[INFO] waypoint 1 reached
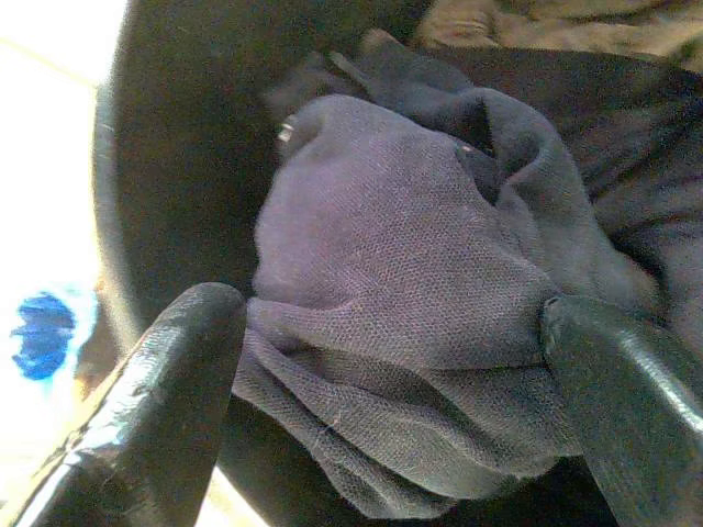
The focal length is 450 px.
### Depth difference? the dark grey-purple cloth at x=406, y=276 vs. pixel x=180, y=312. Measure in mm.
about 22 millimeters

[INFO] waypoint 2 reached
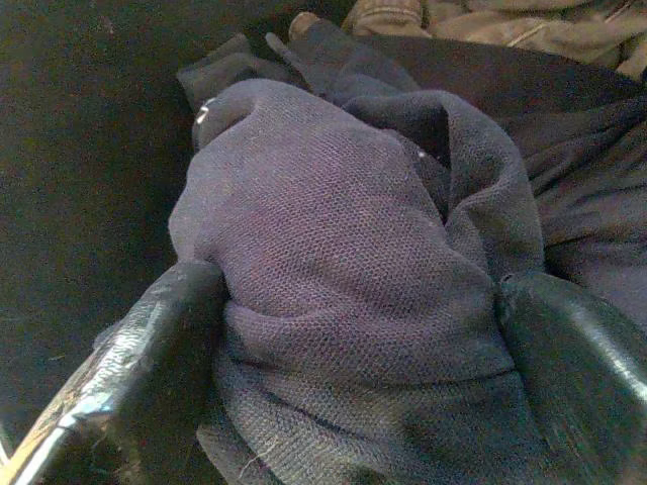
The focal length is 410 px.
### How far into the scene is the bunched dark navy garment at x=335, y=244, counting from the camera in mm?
about 85 millimeters

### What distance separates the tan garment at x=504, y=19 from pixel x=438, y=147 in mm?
about 135 millimeters

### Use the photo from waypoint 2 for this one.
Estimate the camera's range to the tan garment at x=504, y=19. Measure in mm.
about 208 millimeters

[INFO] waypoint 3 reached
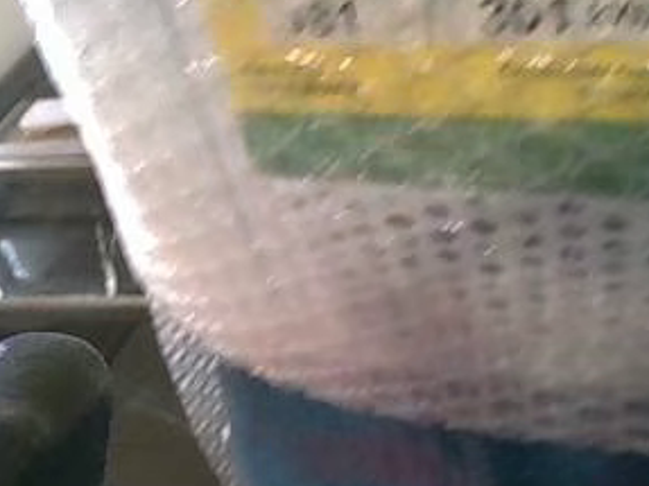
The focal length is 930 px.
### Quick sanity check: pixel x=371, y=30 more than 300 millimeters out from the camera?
no

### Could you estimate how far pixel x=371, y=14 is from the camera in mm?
about 132 millimeters

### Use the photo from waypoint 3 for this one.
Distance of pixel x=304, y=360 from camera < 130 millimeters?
no

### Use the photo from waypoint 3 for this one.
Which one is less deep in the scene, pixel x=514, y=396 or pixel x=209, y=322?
pixel x=514, y=396

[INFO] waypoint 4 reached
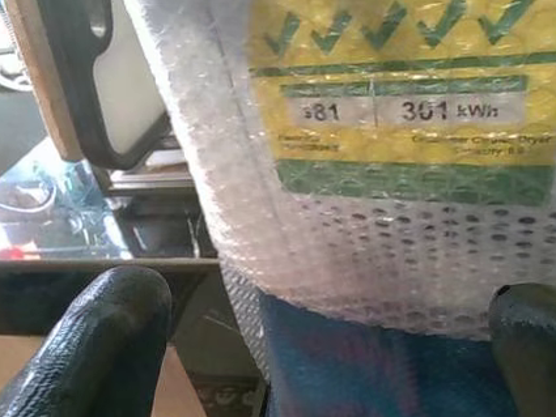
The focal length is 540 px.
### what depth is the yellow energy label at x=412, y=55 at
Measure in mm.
about 132 millimeters

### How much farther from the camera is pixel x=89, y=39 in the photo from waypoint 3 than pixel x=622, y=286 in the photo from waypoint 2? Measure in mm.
43 millimeters

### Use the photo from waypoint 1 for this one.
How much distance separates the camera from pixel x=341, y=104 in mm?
about 154 millimeters

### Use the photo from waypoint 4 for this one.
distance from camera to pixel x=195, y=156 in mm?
about 197 millimeters

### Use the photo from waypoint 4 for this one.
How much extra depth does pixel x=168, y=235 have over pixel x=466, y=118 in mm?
about 287 millimeters

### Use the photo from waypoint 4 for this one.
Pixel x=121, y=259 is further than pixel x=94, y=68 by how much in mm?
about 86 millimeters

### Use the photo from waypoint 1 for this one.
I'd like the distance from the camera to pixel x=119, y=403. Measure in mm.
about 61 millimeters

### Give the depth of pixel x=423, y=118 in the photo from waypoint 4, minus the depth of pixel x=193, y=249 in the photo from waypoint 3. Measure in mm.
-54 millimeters

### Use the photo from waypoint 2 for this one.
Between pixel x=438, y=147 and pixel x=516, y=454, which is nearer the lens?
pixel x=516, y=454

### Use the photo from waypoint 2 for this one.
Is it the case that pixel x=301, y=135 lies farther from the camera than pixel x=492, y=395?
yes

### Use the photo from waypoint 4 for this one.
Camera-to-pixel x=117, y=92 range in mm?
about 352 millimeters

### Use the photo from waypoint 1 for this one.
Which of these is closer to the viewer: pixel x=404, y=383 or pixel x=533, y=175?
pixel x=404, y=383

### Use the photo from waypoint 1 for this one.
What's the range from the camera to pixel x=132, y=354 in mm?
about 70 millimeters

